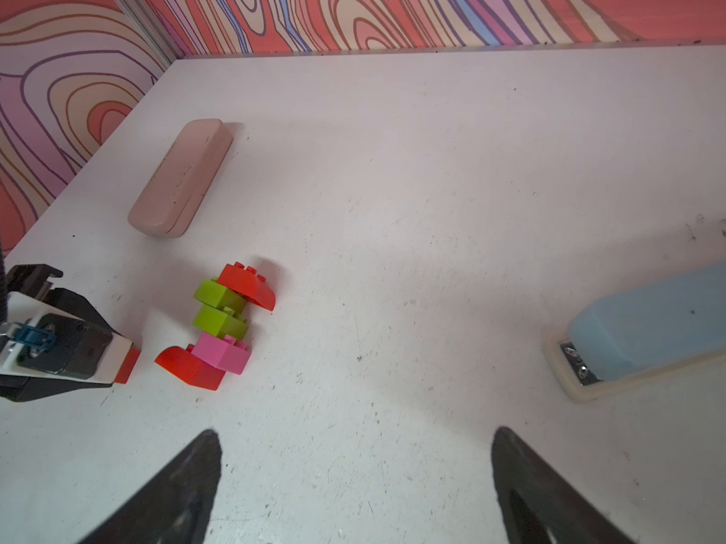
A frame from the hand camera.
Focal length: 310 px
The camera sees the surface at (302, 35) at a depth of 18.9 inches.
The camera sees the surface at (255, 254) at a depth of 12.8 inches.
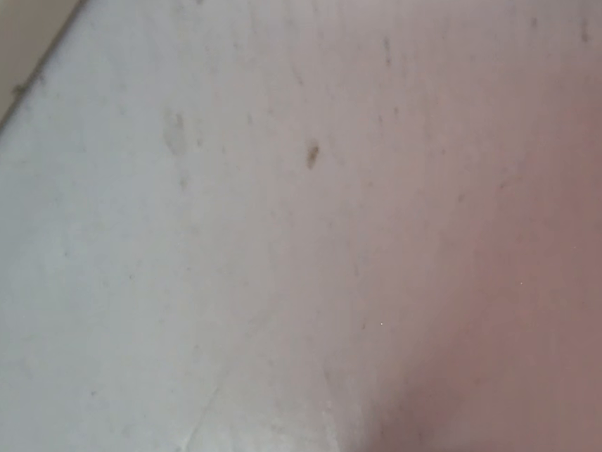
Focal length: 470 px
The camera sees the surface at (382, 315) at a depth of 3.5 inches.
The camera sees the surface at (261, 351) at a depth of 3.8 inches.
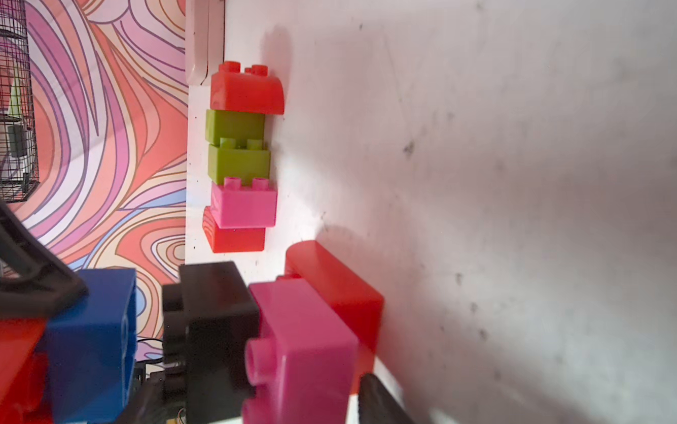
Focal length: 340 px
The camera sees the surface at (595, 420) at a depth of 2.6 inches.
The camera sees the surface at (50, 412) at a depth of 3.2 inches.
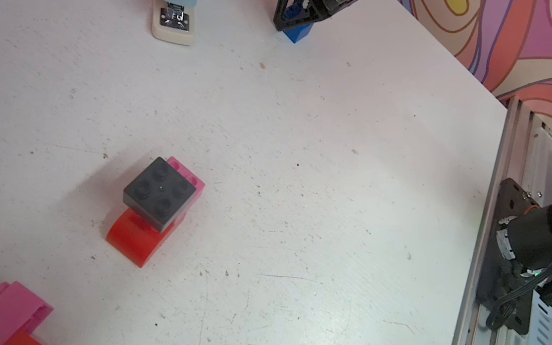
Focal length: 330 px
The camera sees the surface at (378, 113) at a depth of 16.6 inches.
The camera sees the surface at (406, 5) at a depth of 23.4 inches.
